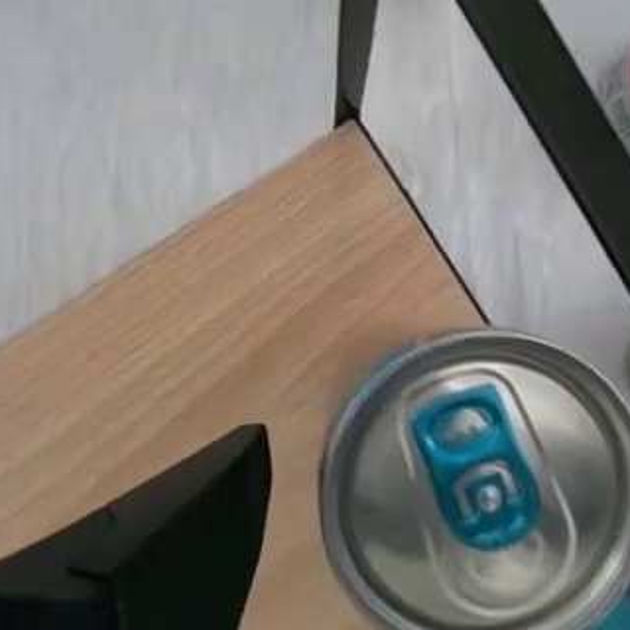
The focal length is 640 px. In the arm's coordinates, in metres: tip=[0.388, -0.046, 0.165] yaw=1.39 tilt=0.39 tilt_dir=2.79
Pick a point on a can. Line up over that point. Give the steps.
Can: at (487, 479)
Spot straight below the gripper: (461, 464)
Gap right in the picture ~ 0.003 m
Gap up in the picture ~ 0.000 m
Picture right, in the arm's axes = (cos(yaw), sin(yaw)) = (cos(1.39), sin(1.39)) = (0.180, 0.984)
Picture up, in the arm's axes = (-sin(yaw), cos(yaw)) = (-0.984, 0.180)
Move = gap right * picture right + gap up * picture up = 0.003 * (0.180, 0.984) + 0.000 * (-0.984, 0.180) = (0.001, 0.003) m
Goal = tip + move = (0.388, -0.046) + (0.001, 0.003) = (0.389, -0.043) m
Distance to move = sqrt(0.001**2 + 0.003**2) = 0.003 m
Lined up before moving (within 0.02 m)? 0.003 < 0.02, so yes
